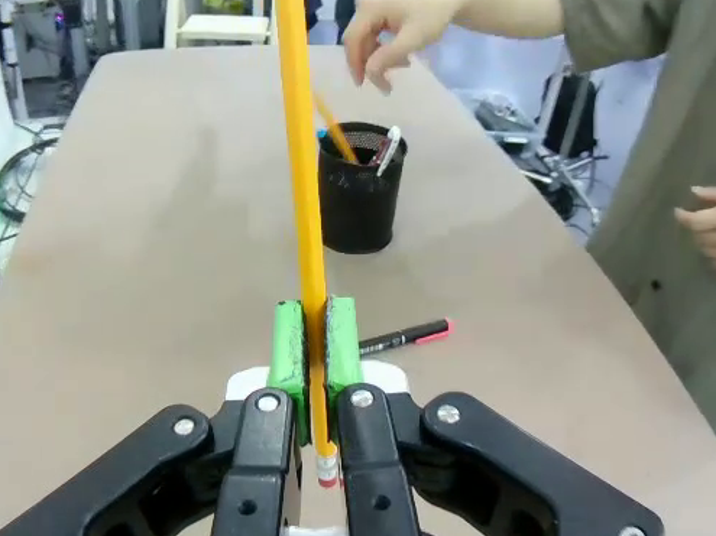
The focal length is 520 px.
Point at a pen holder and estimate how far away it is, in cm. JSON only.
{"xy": [356, 198], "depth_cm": 45.3}
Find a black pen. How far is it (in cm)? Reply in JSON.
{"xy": [436, 330], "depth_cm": 40.7}
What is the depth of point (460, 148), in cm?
67.4
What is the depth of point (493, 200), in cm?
57.9
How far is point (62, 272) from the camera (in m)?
0.440
